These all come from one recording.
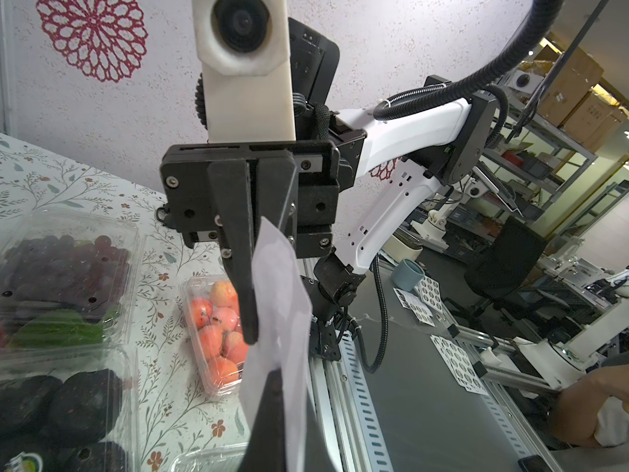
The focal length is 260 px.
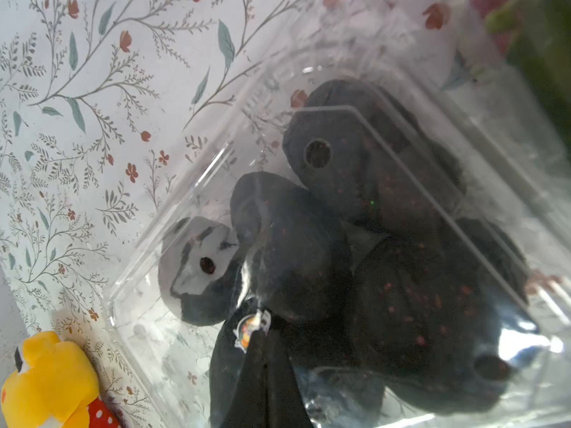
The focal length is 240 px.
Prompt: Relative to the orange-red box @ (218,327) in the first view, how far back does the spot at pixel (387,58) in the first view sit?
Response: approximately 9.3 inches

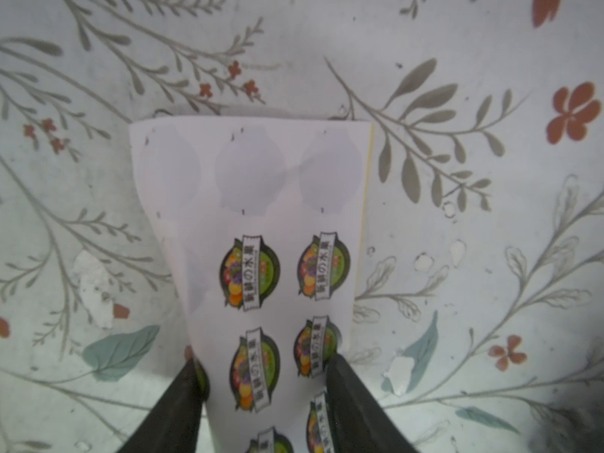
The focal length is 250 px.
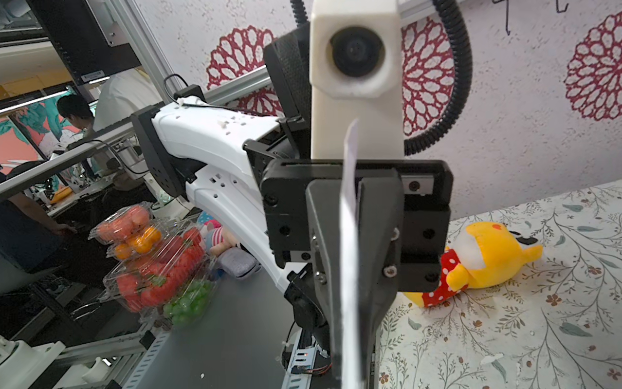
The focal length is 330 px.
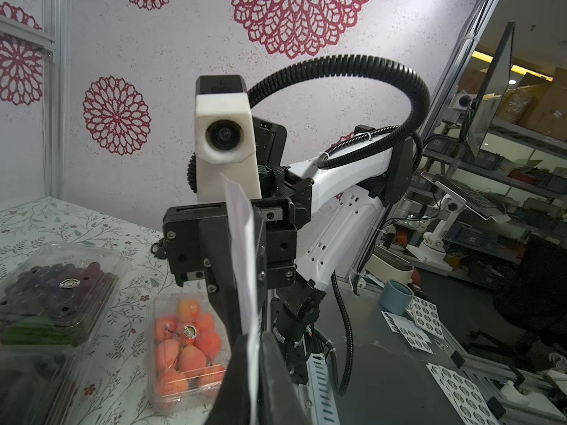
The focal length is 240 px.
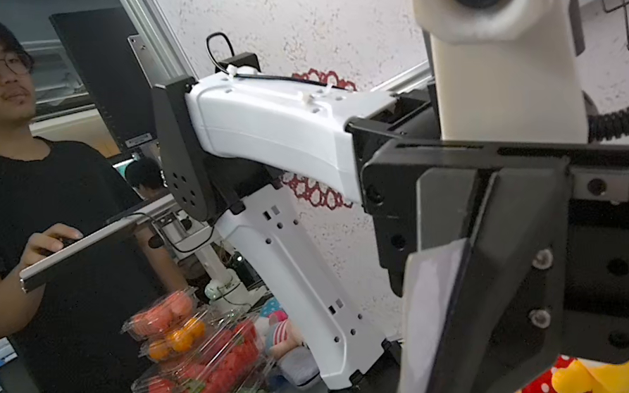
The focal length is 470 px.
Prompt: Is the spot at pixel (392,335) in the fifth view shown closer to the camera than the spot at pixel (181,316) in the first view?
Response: no

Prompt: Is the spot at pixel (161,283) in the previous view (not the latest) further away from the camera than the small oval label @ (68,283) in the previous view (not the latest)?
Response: yes

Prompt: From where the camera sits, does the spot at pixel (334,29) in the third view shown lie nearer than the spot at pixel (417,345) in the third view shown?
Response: yes

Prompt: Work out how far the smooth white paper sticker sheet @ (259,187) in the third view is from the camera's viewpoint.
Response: approximately 2.8 inches

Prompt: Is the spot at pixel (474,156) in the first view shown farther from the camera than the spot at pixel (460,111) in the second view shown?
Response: yes

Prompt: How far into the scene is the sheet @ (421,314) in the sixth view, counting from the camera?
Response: approximately 4.2 inches

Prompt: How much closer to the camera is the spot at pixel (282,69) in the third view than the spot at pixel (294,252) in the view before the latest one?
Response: 3.7 inches

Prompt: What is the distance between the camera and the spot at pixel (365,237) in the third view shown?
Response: approximately 3.3 inches

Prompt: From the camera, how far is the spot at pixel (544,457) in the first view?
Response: approximately 23.6 inches

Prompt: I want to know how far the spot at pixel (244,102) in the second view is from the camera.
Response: approximately 6.7 inches

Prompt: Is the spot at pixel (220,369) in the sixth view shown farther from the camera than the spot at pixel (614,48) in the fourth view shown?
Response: yes

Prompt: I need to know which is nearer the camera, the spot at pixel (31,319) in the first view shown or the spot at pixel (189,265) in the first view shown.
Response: the spot at pixel (31,319) in the first view shown

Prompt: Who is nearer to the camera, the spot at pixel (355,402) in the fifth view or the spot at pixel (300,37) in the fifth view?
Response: the spot at pixel (355,402) in the fifth view

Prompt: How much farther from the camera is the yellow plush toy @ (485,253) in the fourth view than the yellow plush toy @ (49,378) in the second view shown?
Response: 6.2 inches

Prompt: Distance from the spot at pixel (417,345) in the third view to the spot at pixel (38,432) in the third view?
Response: approximately 5.7 inches

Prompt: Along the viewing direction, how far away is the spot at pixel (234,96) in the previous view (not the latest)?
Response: approximately 5.3 inches

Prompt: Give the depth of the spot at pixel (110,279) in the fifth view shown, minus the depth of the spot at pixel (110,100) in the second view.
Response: 7.3 inches

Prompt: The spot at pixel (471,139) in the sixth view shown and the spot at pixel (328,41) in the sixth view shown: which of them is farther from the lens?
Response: the spot at pixel (328,41) in the sixth view shown

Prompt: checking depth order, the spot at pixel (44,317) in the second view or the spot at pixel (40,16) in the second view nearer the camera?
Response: the spot at pixel (40,16) in the second view

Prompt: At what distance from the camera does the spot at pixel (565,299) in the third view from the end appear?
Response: approximately 15.8 inches

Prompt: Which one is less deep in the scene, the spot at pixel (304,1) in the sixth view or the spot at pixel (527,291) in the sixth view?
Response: the spot at pixel (527,291) in the sixth view

